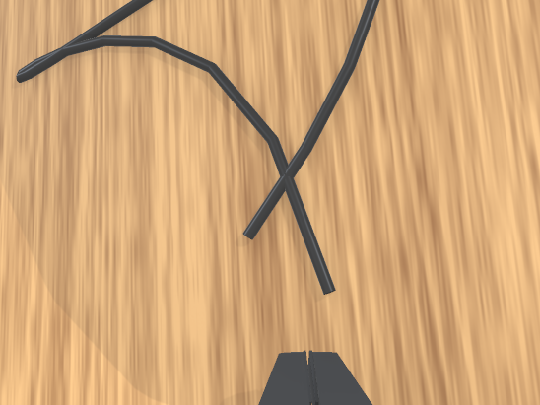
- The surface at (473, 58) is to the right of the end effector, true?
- yes
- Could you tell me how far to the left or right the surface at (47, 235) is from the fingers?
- left 3.3 inches
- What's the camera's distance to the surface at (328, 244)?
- approximately 6.3 inches
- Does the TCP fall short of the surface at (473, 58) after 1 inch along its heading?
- yes
